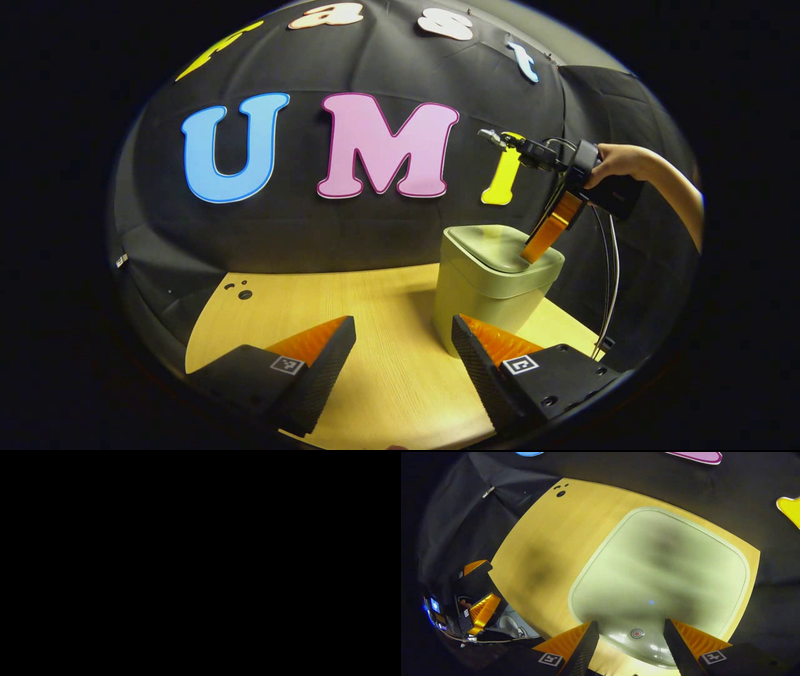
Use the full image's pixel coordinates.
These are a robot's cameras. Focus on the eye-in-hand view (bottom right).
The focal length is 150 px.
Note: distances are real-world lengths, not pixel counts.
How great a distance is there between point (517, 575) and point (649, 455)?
69.2 cm

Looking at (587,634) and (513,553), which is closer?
(587,634)

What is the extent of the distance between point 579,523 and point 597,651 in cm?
53.8

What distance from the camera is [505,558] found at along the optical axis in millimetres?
648

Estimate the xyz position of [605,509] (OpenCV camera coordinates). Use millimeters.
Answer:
(15, -255, 565)

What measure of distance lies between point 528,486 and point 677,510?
0.949 m

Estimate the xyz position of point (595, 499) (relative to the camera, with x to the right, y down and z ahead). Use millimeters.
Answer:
(-32, -325, 601)

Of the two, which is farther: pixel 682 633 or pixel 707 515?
pixel 707 515

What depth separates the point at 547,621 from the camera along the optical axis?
1.555 ft

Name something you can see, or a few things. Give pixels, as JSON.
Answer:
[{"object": "lid", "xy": [660, 567]}]

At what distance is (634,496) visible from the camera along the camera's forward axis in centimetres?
55.0

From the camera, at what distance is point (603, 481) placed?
57.2 centimetres

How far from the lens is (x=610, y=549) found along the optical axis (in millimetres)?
194

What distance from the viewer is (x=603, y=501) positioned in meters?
0.586

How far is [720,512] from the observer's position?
30.0cm

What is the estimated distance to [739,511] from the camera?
218 mm

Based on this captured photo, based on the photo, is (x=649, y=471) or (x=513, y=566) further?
(x=513, y=566)

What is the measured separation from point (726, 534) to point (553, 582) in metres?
0.680
